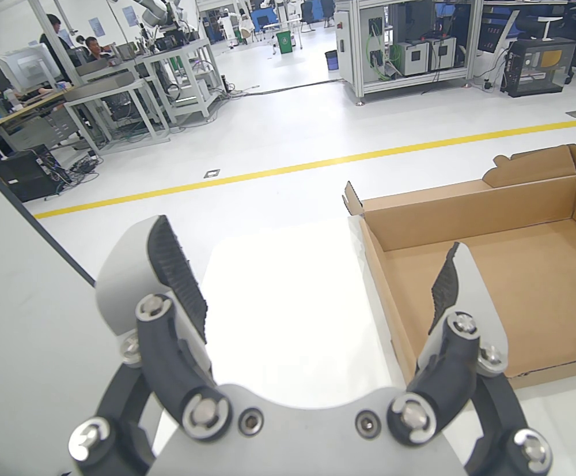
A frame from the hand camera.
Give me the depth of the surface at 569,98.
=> Approximately 203.2 centimetres.
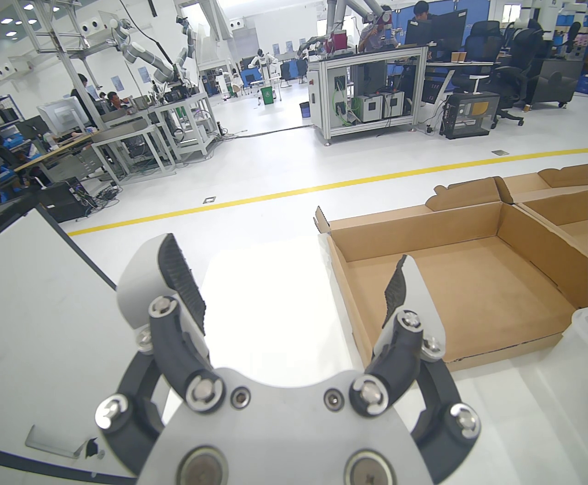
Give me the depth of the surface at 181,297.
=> Approximately 8.9 centimetres.
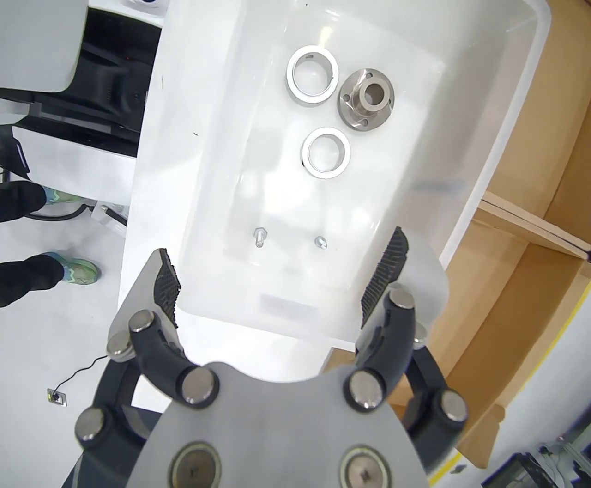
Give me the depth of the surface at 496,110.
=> Approximately 14.7 centimetres.
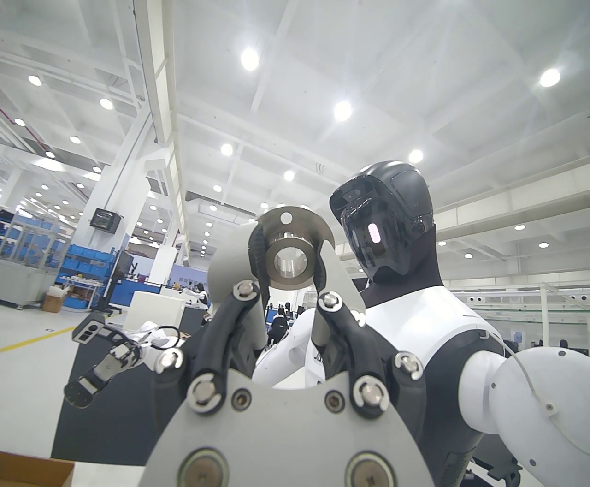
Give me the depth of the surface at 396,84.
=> Approximately 462.2 centimetres.
